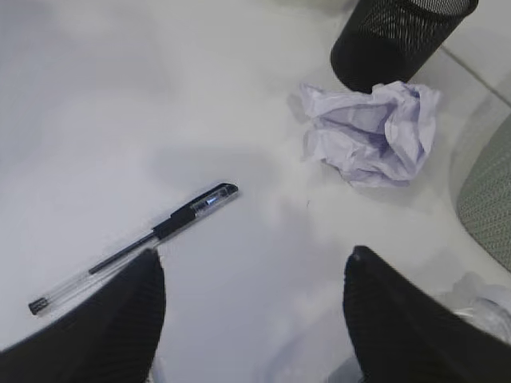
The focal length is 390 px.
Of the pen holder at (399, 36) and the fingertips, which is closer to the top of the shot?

The pen holder at (399, 36).

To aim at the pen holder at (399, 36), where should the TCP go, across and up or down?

Right: 11.9 centimetres, then up: 4.5 centimetres.

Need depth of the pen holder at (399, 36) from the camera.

30.8 centimetres.

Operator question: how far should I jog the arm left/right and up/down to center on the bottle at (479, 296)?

Right: 16.4 centimetres, then down: 12.2 centimetres.

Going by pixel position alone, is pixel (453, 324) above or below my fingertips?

Below.

